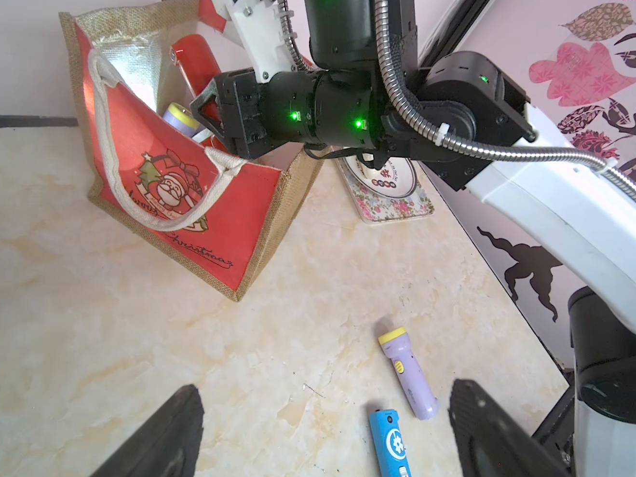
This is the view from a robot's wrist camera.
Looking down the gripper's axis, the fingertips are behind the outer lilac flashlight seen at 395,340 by 30.1 centimeters.
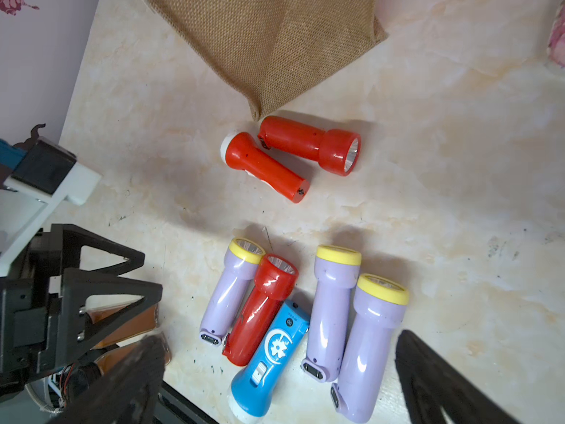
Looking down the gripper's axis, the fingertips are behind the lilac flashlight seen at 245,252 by 16.8 centimeters.
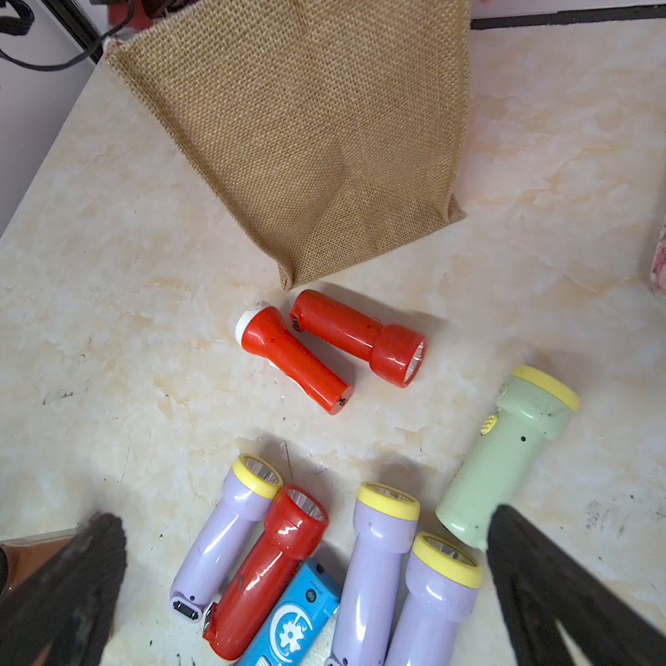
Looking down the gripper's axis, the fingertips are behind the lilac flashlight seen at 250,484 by 15.1 centimeters.
